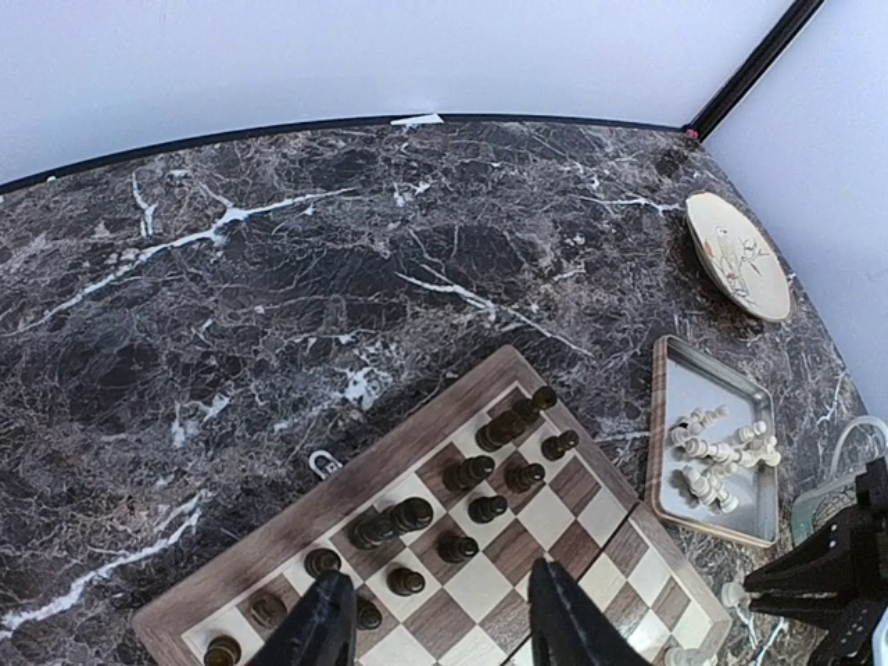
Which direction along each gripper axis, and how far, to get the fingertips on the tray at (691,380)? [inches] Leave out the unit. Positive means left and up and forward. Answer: -9.5, -4.6, 11.3
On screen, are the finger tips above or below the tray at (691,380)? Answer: below
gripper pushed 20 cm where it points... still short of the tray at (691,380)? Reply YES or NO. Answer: YES
